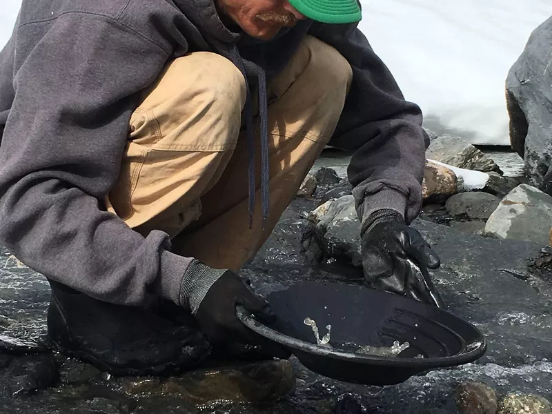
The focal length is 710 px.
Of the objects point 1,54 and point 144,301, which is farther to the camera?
point 1,54

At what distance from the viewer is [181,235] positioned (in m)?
2.10

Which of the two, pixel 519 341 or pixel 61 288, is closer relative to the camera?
pixel 61 288

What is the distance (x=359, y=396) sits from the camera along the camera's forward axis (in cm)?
179

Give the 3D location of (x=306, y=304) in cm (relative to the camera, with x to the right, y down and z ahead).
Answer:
(8, 25, 183)

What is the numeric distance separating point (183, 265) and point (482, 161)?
304cm

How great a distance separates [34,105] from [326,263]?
1.54 meters

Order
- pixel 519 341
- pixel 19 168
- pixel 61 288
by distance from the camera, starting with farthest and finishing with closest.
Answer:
1. pixel 519 341
2. pixel 61 288
3. pixel 19 168

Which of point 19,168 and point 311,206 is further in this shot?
point 311,206

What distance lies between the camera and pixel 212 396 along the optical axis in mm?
1736

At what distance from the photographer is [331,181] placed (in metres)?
3.79

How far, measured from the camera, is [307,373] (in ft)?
6.19

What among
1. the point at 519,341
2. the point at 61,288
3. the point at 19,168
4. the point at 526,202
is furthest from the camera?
the point at 526,202

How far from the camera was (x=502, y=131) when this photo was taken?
4969 mm

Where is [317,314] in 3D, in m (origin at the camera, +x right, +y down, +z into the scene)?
(0.11, 0.28, 1.82)

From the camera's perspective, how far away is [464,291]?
251 centimetres

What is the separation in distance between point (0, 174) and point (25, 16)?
39 cm

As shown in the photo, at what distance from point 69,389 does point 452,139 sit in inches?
126

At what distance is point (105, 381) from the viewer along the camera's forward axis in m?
1.78

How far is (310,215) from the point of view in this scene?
3.10 m

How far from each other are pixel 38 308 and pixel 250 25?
111 centimetres

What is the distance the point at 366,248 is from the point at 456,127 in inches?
129

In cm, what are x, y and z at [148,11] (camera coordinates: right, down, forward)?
(-27, -42, 151)
